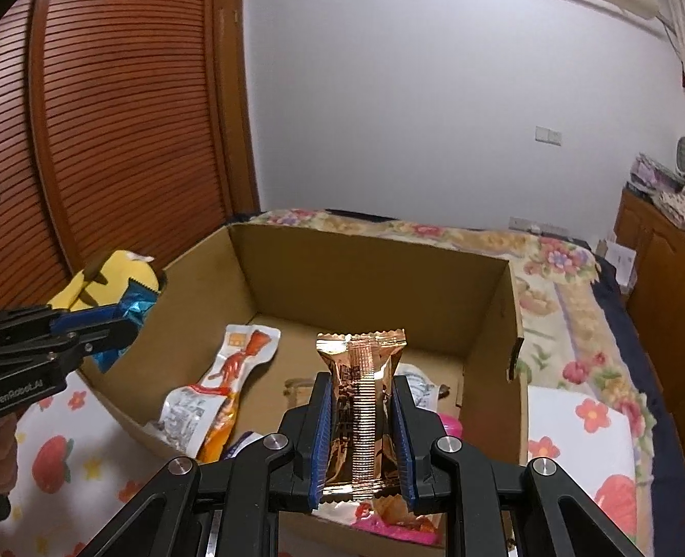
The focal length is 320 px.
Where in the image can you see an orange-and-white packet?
(236, 367)

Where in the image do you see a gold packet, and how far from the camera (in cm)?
(361, 388), 10.8 cm

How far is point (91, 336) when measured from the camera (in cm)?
14.3

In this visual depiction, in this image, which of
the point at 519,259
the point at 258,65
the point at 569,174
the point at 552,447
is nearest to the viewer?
the point at 552,447

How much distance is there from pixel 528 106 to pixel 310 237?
5.949 feet

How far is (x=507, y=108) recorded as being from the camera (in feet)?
4.762

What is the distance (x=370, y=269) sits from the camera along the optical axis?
30.7 cm

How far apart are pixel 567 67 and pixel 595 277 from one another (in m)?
1.301

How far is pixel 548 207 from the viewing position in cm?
165.7

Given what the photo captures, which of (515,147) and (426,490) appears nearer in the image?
(426,490)

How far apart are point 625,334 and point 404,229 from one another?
91.2 cm

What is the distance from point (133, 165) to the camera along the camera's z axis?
75.4cm

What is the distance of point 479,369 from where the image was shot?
242mm

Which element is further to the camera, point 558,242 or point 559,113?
point 559,113

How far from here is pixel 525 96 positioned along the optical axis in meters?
1.365

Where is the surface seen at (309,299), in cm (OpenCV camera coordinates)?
(-3.7, 2.4, 35.6)

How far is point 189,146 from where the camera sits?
963 millimetres

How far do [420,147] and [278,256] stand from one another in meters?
1.722

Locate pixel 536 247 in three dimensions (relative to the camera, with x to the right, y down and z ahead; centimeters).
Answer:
(74.0, -13.2, 104.3)
